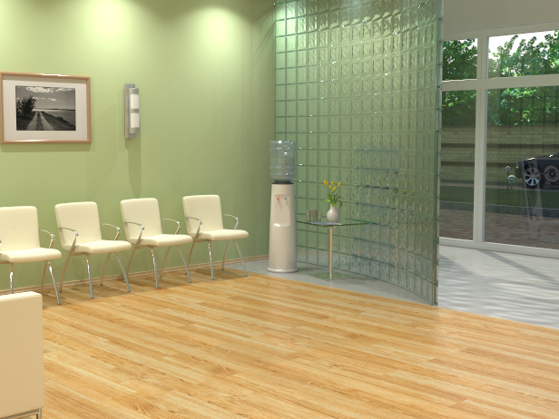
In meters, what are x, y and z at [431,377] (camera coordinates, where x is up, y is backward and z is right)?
(-1.09, -5.22, 0.98)

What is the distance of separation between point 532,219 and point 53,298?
20.6ft

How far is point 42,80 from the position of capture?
7.97 m

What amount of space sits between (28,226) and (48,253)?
1.83 ft

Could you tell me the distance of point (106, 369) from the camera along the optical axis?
536cm

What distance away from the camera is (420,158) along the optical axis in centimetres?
779

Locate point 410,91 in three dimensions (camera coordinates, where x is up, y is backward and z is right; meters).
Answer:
(1.17, -8.00, 1.30)

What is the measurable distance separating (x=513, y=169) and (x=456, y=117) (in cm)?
114

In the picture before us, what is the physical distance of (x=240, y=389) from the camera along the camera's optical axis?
495cm

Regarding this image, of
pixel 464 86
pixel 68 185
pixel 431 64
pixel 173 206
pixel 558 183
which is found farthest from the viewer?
pixel 464 86

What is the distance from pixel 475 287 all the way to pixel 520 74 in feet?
11.9

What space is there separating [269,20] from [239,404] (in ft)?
21.0

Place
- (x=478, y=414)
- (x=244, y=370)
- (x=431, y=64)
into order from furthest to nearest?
(x=431, y=64) > (x=244, y=370) > (x=478, y=414)

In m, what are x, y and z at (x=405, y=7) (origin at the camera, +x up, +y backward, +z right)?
(2.02, -8.09, 1.26)

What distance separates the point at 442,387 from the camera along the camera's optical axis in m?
5.02

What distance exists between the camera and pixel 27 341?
4.09 meters

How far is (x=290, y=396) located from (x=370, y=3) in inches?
205

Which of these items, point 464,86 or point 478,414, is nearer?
point 478,414

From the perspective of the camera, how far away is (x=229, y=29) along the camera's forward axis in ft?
31.5

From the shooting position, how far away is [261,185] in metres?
10.1

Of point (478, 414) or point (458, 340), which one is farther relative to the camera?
point (458, 340)

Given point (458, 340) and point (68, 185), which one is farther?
point (68, 185)

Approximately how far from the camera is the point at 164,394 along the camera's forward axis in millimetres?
4852
